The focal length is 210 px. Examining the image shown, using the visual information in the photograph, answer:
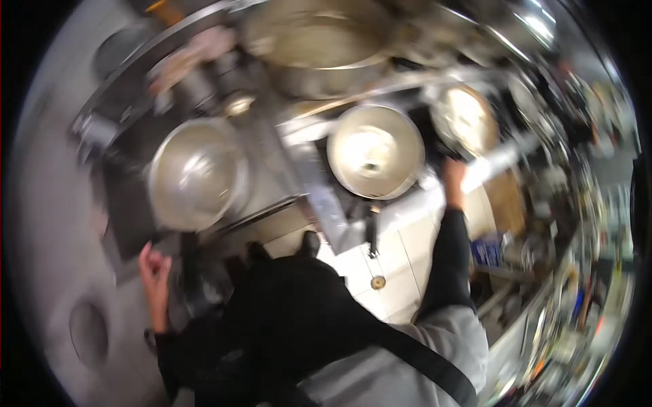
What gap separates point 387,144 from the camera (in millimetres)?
632

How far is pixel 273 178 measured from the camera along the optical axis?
22.76 inches

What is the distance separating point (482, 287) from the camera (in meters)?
1.306

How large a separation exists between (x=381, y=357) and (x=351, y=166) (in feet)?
1.946

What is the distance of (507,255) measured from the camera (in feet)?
3.592

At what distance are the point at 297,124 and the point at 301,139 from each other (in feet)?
0.178

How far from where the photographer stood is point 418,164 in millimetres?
607

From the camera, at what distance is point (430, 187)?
0.691m

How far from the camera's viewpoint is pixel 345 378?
0.148m

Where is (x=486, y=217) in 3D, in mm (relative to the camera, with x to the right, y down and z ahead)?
(1429, 100, 1479)

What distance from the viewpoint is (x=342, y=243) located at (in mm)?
666

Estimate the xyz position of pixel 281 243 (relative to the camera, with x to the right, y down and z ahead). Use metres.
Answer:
(-0.332, 0.268, 1.461)

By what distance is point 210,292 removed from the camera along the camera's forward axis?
3.305ft

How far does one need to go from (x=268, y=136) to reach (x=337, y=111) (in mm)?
241

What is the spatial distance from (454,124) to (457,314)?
25.18 inches

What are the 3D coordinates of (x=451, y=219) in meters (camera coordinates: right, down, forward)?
(0.308, 0.032, 0.457)
